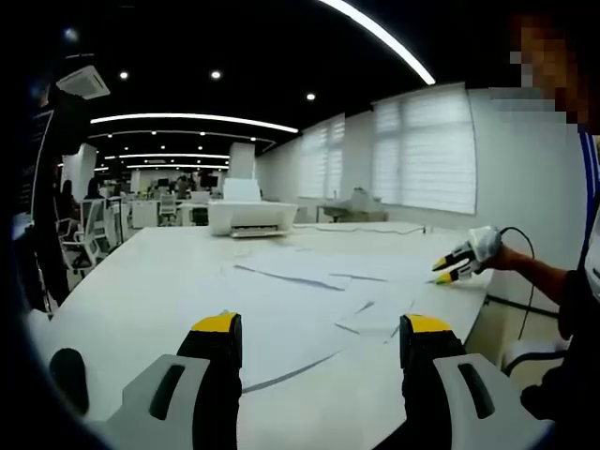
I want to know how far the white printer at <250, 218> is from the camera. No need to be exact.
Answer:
approx. 88 cm
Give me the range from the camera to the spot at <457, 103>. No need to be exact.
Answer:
approx. 172 cm
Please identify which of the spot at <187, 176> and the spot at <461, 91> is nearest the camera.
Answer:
the spot at <461, 91>
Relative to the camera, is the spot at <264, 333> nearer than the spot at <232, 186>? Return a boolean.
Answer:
true
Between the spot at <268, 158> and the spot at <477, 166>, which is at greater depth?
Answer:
the spot at <268, 158>
